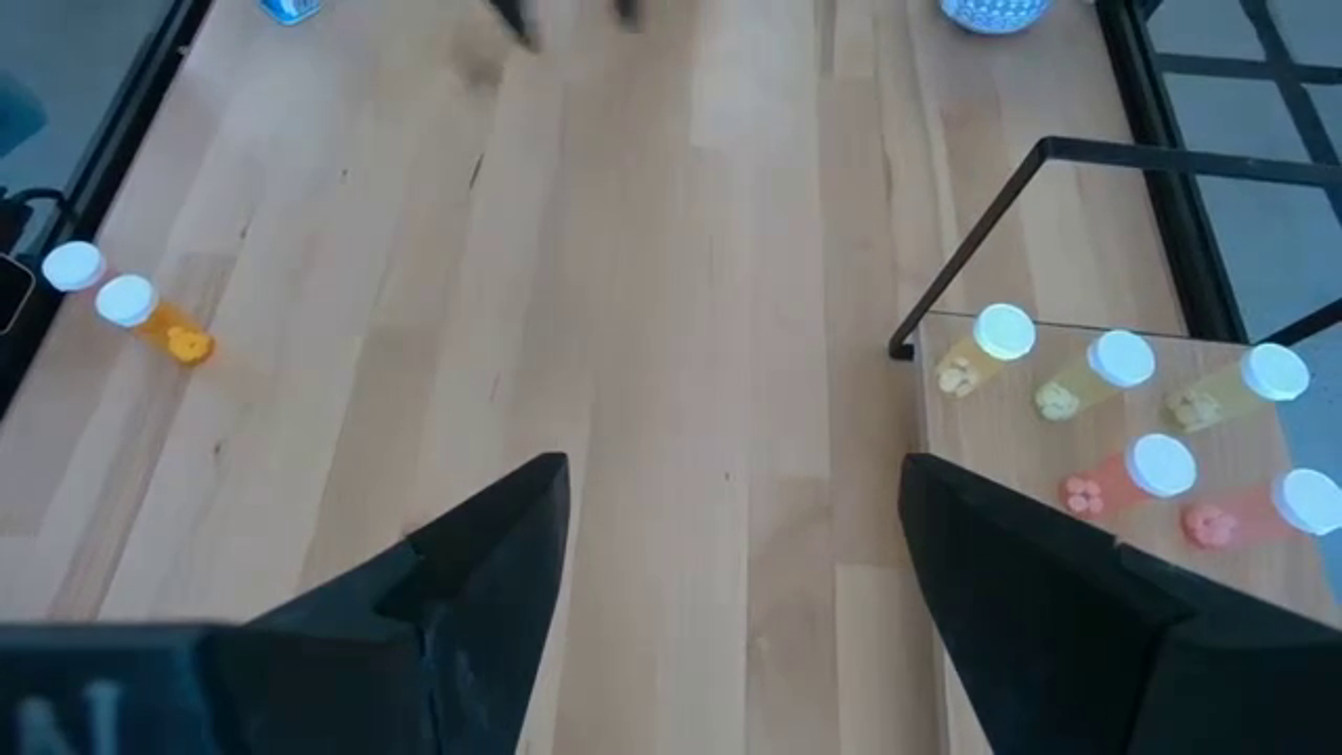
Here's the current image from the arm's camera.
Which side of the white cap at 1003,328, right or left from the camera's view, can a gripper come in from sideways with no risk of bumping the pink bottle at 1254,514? Left.
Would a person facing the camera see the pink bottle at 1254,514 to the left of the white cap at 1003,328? Yes.
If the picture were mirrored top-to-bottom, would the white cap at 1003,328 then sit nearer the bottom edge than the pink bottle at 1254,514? Yes.
